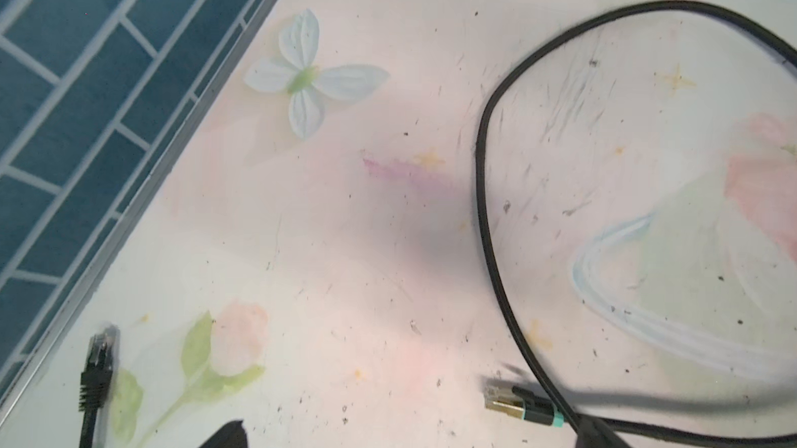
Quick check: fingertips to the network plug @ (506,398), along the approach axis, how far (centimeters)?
7.8 cm.

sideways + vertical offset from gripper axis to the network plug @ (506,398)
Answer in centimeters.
6.0 cm right, then 8.3 cm down.

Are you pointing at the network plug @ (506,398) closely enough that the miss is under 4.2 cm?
No.

